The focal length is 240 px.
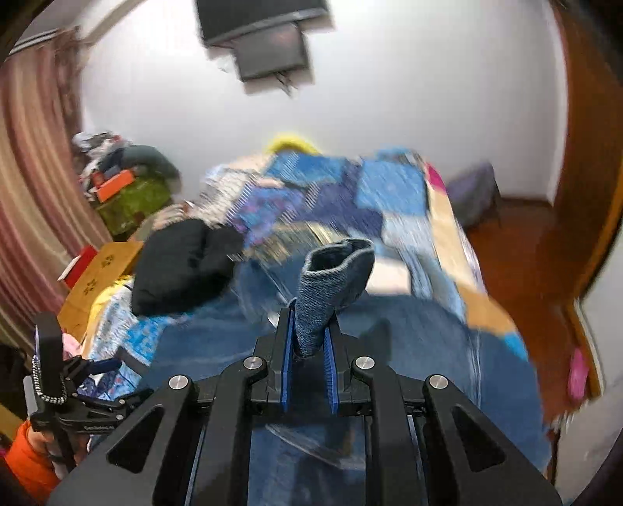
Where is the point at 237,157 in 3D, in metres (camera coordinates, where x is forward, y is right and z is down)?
(1.426, -0.435, -0.653)

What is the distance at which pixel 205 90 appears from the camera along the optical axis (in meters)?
1.114

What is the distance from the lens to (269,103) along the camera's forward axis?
1174 mm

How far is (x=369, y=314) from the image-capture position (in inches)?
10.39

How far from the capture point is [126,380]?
0.324 metres

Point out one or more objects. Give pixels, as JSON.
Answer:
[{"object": "cuff", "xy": [331, 280]}]

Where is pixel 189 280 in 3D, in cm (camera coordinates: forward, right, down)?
(38.8, -20.3, 3.9)

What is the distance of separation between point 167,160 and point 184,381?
1741 mm

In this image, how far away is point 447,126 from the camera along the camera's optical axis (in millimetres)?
1095

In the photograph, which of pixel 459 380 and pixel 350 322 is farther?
pixel 350 322

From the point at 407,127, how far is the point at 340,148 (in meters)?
0.434

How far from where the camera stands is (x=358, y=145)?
1.297 metres

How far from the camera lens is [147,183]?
1344mm

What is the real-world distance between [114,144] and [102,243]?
27.69 inches

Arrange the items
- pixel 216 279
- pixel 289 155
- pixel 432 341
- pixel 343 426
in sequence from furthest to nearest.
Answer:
pixel 289 155 > pixel 216 279 > pixel 432 341 > pixel 343 426

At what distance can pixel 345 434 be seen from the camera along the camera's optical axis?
0.491ft

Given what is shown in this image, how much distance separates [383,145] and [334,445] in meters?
1.465

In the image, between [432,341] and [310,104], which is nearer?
[432,341]
